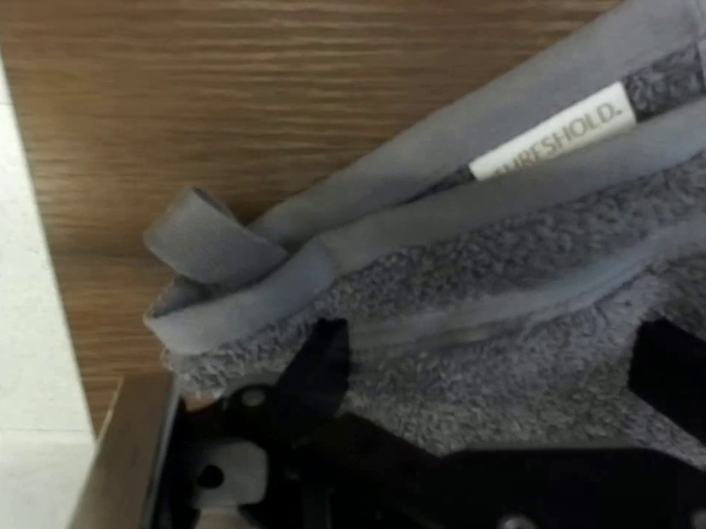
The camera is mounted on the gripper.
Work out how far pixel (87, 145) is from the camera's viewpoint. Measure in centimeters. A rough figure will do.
16 cm.
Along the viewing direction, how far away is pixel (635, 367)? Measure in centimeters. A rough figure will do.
15 cm.
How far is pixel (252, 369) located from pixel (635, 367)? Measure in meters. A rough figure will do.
0.11 m.
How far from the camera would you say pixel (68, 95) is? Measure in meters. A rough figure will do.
0.16 m.
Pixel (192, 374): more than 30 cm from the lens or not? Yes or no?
No.
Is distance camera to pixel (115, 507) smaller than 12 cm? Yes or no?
Yes.
